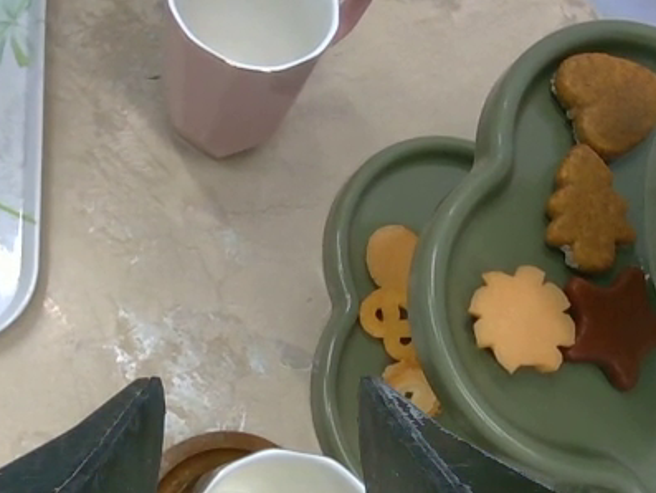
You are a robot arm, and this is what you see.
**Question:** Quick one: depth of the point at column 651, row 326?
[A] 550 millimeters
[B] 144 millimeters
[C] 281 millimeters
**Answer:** [C] 281 millimeters

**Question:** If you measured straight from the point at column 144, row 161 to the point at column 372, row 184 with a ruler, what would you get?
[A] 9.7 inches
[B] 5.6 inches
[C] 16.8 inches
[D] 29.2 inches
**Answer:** [B] 5.6 inches

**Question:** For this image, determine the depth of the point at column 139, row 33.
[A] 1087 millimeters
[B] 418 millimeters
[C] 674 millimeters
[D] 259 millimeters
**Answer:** [B] 418 millimeters

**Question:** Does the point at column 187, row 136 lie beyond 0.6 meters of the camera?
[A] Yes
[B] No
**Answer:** [B] No

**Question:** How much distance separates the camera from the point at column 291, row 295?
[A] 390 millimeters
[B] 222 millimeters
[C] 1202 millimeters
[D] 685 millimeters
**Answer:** [A] 390 millimeters

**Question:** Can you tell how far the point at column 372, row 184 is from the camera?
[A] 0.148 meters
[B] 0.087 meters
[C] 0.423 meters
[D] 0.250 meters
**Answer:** [C] 0.423 meters

